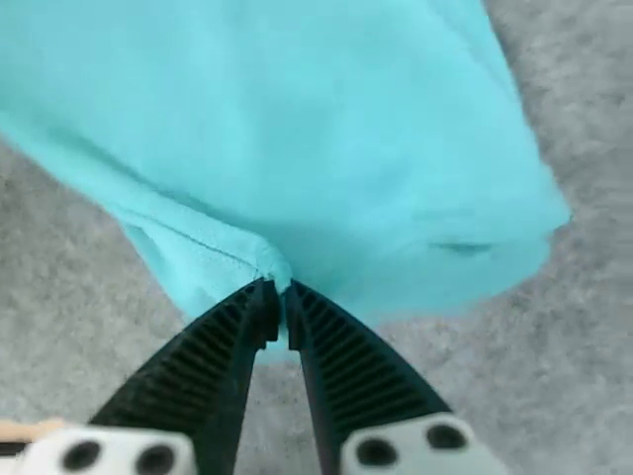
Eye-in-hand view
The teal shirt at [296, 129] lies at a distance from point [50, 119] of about 8.5 centimetres.
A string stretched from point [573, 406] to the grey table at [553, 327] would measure 5.4 centimetres.
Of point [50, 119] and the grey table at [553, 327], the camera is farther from the grey table at [553, 327].
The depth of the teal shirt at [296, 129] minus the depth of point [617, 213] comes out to -2.3 centimetres.
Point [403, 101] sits 14.3 centimetres from the camera.
